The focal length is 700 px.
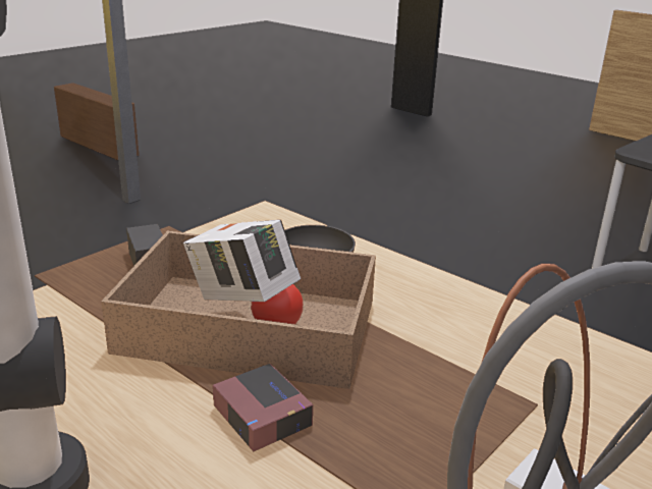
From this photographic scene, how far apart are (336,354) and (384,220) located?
196.3 cm

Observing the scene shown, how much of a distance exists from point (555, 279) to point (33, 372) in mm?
2046

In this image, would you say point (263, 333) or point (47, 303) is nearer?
point (263, 333)

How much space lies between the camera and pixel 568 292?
1.325 ft

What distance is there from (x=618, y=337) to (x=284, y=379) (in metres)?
1.56

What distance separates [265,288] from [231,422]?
0.16 metres

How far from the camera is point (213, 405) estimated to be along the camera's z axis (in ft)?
2.58

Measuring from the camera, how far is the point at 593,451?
2.426 ft

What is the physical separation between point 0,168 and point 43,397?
19.5cm

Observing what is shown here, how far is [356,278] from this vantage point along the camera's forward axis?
0.97 meters

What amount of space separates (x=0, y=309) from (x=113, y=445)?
0.24 m

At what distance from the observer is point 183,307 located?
960 millimetres

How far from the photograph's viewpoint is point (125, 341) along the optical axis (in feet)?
2.79

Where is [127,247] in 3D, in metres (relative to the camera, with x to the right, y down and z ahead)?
(-0.315, 0.004, 1.121)

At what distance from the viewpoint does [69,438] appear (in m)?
0.68

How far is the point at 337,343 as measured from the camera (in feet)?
2.60

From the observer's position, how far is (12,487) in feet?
2.06

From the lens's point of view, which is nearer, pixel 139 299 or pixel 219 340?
pixel 219 340

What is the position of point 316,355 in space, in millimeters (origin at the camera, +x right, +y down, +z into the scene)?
(-11, 126, 805)

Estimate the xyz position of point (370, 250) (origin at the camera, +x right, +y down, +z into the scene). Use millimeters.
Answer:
(72, 9, 1145)
